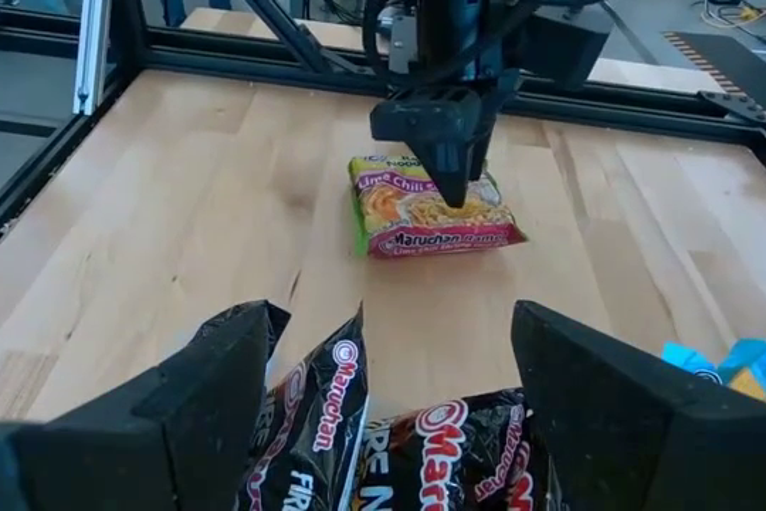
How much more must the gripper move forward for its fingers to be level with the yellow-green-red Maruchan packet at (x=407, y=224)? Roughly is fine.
9 in in the pointing direction.
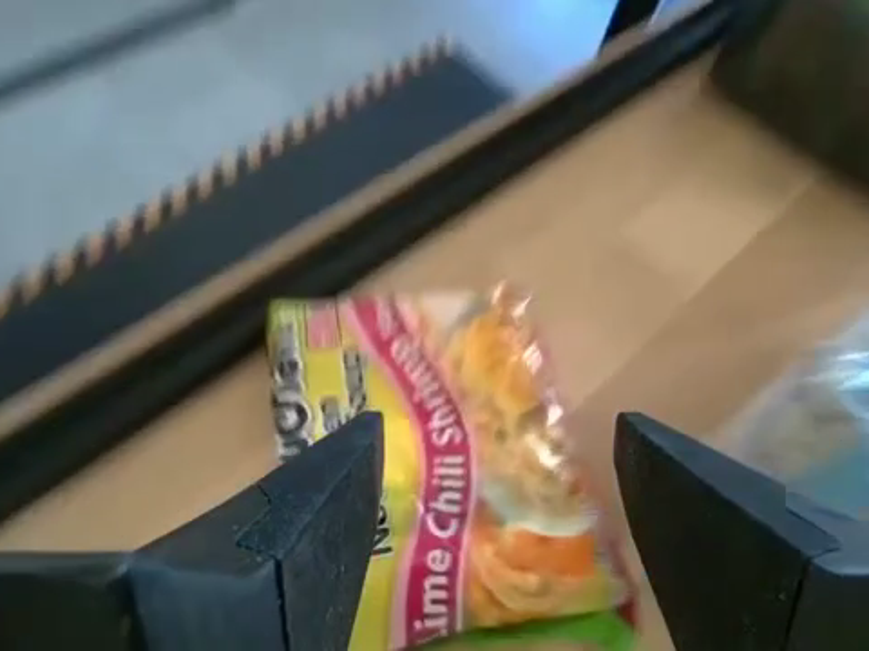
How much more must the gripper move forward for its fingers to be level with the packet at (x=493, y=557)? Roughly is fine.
2 in in the pointing direction.
